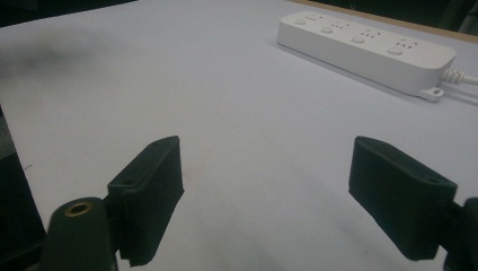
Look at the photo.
<question>Along its longest axis, how long is the power strip at (365, 47), in cm?</question>
<answer>19.1 cm, roughly.</answer>
<question>I want to know how far the power strip at (365, 47) is from the camera. In cm, please.</question>
<answer>26.1 cm or so.</answer>
